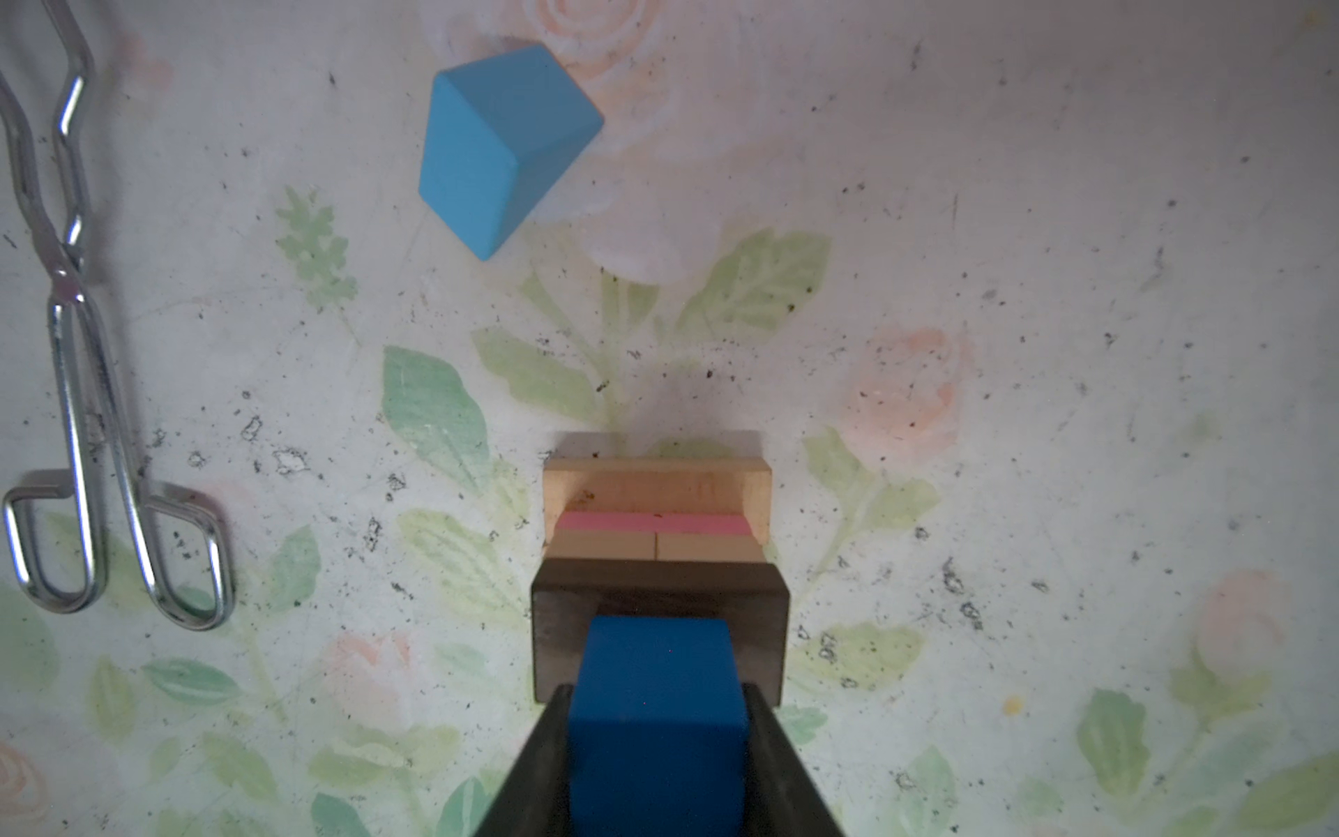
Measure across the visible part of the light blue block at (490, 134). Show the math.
Real size ≈ 5.5 cm
Opposite edges: (428, 205), (556, 61)
Apparent size = √((556 - 428)² + (205 - 61)²) = 193 px
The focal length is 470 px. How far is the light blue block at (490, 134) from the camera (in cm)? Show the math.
Depth = focal length · real size / apparent size = 470 · 5.5 / 193 = 13.4 cm
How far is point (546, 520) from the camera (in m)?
0.15
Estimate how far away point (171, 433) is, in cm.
16.4
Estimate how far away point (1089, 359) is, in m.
0.16
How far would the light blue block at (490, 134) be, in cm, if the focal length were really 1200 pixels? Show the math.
Depth = focal length · real size / apparent size = 1200 · 5.5 / 193 = 34.2 cm
